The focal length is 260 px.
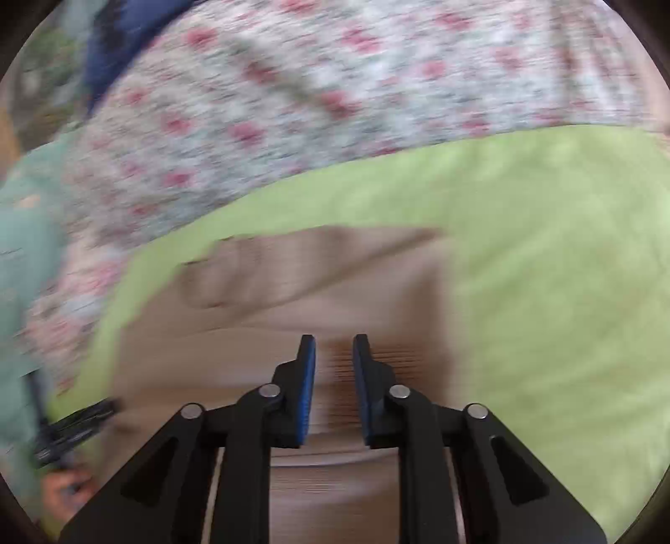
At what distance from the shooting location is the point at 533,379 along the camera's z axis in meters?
0.119

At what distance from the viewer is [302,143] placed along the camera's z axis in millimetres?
347

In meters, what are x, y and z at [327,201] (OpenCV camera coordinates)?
(-0.007, -0.091, 0.312)

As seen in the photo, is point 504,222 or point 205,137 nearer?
point 504,222

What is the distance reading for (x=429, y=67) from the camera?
24.9 centimetres

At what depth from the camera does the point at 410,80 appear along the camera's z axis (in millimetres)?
265

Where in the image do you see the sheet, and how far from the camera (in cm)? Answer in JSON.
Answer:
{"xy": [544, 272], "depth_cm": 15.6}

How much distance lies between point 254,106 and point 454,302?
352 millimetres

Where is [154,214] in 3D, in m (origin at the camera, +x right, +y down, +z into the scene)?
(-0.366, -0.126, 0.426)

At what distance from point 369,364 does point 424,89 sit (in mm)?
362

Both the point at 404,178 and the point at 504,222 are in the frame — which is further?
the point at 404,178

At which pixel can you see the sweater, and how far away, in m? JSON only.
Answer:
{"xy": [326, 293], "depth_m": 0.218}

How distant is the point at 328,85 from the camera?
0.268 m

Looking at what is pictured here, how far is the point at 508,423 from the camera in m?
0.110

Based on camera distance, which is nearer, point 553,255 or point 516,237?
point 553,255

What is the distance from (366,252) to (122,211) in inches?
21.70

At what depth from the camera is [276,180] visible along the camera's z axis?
37.6 centimetres

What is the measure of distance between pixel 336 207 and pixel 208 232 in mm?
209

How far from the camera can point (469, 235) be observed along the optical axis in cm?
20.6
